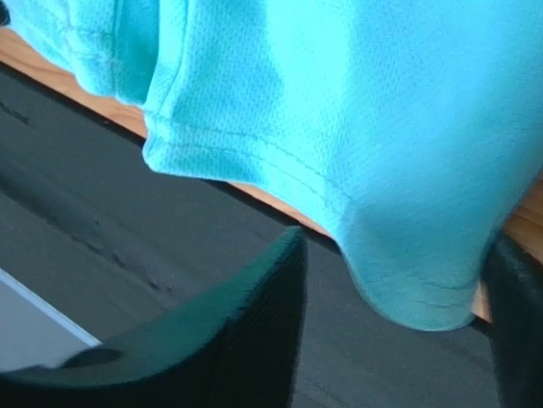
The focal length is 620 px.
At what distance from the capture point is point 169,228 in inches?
9.18

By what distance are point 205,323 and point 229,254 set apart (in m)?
0.12

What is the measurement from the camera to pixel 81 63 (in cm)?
19.1

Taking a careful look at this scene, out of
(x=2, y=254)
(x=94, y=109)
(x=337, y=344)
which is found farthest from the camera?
(x=2, y=254)

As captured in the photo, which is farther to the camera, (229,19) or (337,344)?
(337,344)

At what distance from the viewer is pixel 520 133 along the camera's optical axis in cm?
11.9

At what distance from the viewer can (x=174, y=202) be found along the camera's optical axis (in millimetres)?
225

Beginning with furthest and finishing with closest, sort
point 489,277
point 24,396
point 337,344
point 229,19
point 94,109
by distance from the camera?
point 94,109 → point 337,344 → point 229,19 → point 489,277 → point 24,396

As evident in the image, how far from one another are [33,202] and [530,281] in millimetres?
240

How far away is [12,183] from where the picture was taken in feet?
0.98

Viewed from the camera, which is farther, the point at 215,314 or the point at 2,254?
the point at 2,254

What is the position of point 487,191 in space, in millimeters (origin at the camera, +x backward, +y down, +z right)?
(-129, -3, 47)

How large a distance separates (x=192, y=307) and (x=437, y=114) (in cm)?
6.4

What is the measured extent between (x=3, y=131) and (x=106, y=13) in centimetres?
12.5

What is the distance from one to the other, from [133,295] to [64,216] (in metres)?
0.04

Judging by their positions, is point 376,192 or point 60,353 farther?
point 60,353

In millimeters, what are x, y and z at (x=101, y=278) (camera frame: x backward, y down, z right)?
(-282, 31, -68)

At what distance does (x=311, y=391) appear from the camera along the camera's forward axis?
21.6 centimetres

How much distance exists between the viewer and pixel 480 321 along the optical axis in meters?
0.16

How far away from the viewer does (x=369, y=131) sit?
0.467ft

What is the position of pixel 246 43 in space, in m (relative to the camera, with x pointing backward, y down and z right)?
(-0.160, -0.041, -0.006)

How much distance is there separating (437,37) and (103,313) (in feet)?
0.71

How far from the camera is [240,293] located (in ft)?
0.35
